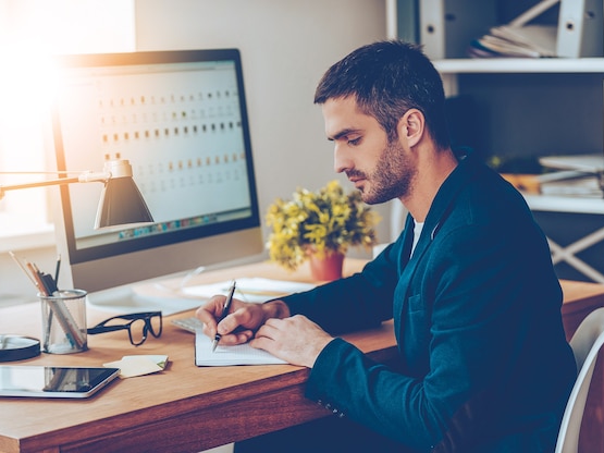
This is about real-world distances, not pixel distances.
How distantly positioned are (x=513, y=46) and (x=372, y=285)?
116 centimetres

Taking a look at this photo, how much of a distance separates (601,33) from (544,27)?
0.17m

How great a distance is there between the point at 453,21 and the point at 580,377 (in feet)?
5.54

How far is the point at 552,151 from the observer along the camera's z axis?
306 cm

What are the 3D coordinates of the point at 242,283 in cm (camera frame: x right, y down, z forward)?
(-14, 13, 225)

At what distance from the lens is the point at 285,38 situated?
2783 mm

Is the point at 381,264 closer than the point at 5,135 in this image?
Yes

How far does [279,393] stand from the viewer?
1560 millimetres

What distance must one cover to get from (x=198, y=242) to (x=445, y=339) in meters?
0.78

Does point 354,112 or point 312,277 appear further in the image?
point 312,277

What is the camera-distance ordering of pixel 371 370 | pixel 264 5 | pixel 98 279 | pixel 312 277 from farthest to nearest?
pixel 264 5, pixel 312 277, pixel 98 279, pixel 371 370

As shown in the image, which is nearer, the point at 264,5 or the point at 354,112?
the point at 354,112

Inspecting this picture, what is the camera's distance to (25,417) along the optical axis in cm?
136

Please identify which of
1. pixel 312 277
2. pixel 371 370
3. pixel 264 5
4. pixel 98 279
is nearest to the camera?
pixel 371 370

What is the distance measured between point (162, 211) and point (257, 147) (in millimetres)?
762

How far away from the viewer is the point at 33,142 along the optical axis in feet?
8.36

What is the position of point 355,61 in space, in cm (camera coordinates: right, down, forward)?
(9, -27, 166)

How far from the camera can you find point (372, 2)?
3.01 metres

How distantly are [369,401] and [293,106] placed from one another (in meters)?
1.46

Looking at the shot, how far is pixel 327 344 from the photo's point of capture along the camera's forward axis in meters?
1.60

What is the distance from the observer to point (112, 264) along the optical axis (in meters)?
1.94

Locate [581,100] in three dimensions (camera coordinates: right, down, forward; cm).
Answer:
(83, -37, 297)

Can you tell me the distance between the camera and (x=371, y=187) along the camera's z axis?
1.68 metres
